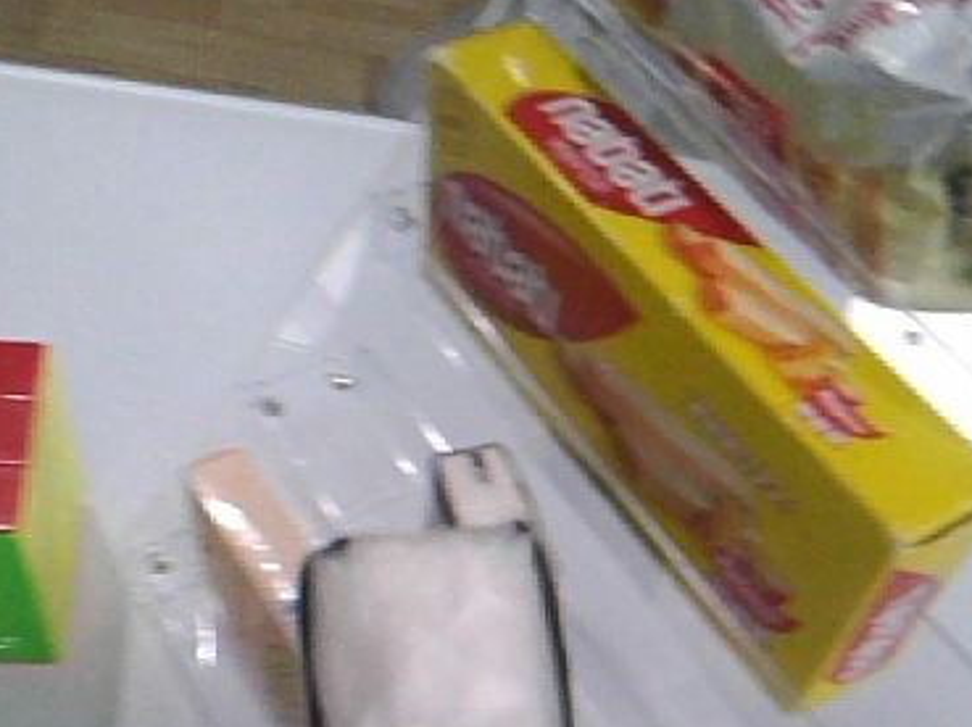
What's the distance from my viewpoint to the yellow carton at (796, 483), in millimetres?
316 millimetres
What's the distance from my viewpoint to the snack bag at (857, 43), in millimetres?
285 millimetres
